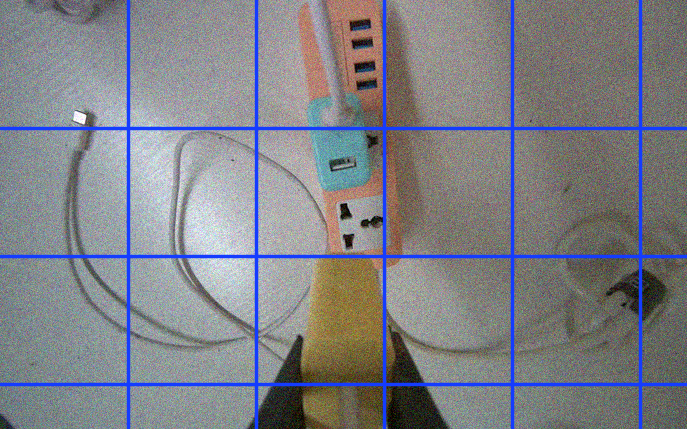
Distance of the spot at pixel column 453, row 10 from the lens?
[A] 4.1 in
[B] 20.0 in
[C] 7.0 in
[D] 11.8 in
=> C
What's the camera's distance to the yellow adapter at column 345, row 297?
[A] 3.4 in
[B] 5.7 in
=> A
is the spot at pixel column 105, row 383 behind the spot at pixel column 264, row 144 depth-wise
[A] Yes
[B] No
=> A
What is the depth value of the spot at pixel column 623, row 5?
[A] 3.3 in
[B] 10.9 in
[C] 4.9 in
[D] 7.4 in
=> D
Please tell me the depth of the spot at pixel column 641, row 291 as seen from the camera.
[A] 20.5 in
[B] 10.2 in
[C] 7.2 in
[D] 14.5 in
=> C
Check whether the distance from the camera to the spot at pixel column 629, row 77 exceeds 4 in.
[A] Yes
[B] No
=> A
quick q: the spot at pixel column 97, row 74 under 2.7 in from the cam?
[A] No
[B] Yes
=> A
